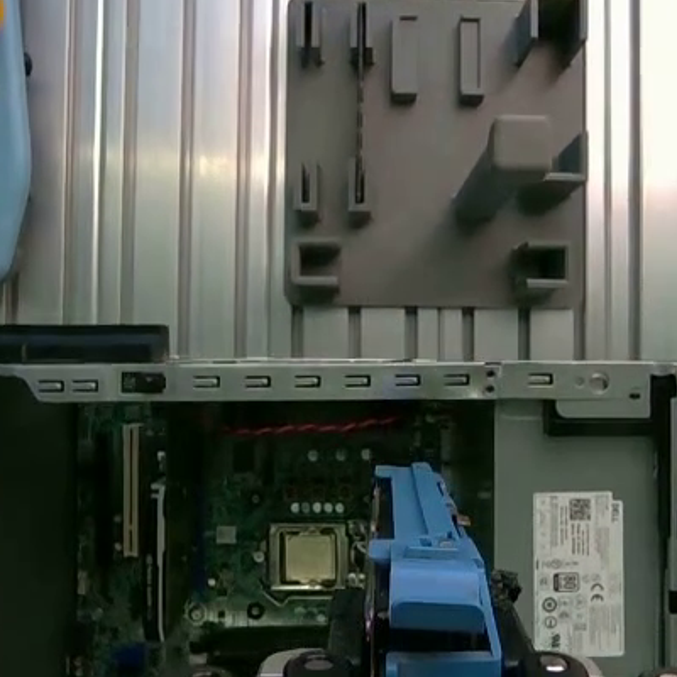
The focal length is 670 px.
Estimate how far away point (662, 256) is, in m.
0.476
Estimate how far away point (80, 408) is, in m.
0.446
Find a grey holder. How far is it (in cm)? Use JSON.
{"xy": [437, 129], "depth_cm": 46.3}
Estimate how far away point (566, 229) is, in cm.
47.0
